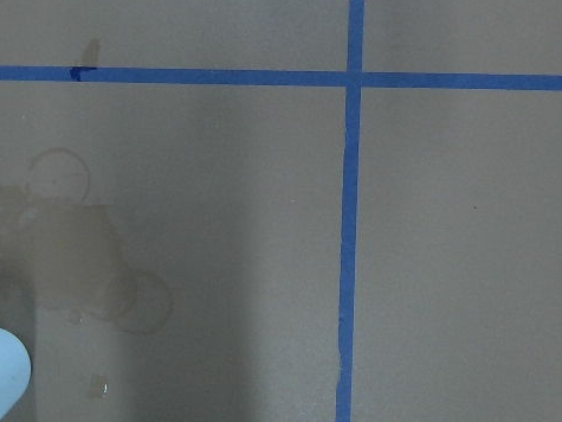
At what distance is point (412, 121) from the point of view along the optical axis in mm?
359

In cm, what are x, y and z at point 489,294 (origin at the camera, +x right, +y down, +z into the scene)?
(13.8, 5.5, 36.3)

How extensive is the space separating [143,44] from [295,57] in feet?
0.336

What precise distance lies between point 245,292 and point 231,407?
0.258 ft

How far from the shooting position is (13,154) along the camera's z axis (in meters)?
0.372

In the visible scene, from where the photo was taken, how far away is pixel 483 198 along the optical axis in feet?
1.181

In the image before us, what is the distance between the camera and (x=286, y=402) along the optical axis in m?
0.372

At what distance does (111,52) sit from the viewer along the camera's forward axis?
365 millimetres

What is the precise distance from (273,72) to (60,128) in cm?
15.0

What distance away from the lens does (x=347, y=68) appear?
14.14 inches

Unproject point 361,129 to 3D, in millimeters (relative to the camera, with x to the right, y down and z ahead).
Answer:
(53, -54, 361)

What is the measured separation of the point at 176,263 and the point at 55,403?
129mm

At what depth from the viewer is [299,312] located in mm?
369

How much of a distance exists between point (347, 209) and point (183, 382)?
16.1cm

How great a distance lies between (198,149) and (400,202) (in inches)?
5.49

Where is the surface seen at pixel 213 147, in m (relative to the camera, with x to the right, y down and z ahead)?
(-0.045, -0.043, 0.366)

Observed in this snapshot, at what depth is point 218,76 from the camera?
1.191 feet

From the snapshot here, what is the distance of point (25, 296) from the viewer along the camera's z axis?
0.376m
